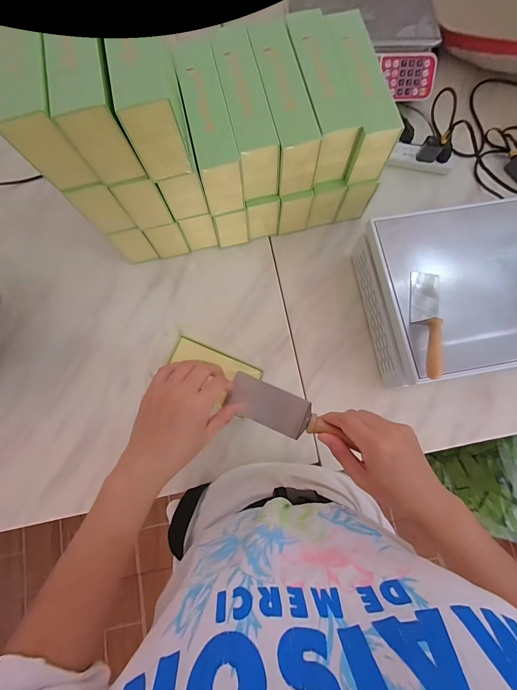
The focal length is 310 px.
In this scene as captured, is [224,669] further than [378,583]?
No

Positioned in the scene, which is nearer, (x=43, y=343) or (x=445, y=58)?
(x=43, y=343)

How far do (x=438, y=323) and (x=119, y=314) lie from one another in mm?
626

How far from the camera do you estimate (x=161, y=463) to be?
0.29m

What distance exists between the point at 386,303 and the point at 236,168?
34.9 centimetres

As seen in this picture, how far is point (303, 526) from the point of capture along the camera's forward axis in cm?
31.6

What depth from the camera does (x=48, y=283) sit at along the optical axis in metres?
0.69

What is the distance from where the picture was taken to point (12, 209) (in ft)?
2.25

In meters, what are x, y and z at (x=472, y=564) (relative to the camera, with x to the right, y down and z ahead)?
(0.190, 0.195, 0.277)

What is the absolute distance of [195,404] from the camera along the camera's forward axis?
0.30 meters

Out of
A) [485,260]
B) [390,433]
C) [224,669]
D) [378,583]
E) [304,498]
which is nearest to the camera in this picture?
[224,669]

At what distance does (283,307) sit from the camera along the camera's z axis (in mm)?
691

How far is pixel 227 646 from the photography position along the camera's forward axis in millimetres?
183

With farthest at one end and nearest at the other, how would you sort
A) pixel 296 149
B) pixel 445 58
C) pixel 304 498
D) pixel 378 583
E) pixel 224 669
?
pixel 445 58 → pixel 296 149 → pixel 304 498 → pixel 378 583 → pixel 224 669

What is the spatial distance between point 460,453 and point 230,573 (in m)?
1.17

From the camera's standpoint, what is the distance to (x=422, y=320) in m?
0.54

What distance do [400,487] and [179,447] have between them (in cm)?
21.0

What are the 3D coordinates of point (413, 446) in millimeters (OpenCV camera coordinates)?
(155, 102, 311)

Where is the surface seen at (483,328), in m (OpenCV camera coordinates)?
(0.388, -0.028, 0.536)

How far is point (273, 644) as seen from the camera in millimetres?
184

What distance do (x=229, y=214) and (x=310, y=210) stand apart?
18.0 centimetres

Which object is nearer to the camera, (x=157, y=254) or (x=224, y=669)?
(x=224, y=669)

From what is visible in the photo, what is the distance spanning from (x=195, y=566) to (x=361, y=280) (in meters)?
0.59
